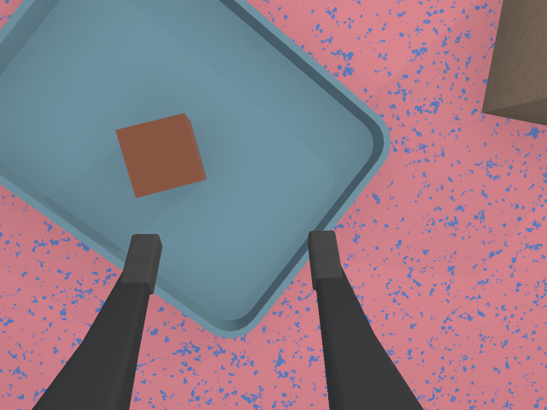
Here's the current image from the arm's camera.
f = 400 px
- farther from lens, the tray seen at 244,127 or the block seen at 161,155: the tray
- nearest pick (the point at 528,133, the point at 73,145): the point at 73,145
- distance the tray seen at 244,127 to the block seen at 161,155: 5.6 cm
